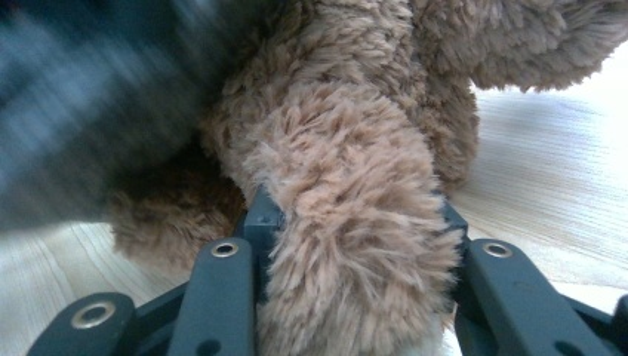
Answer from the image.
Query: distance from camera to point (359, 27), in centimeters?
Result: 9.2
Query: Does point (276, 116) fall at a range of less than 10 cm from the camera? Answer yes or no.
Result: yes
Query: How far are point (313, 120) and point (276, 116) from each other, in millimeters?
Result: 11
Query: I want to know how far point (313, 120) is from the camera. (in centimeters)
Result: 8.2
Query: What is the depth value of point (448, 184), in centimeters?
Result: 16.3
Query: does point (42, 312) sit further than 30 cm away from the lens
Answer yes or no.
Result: no
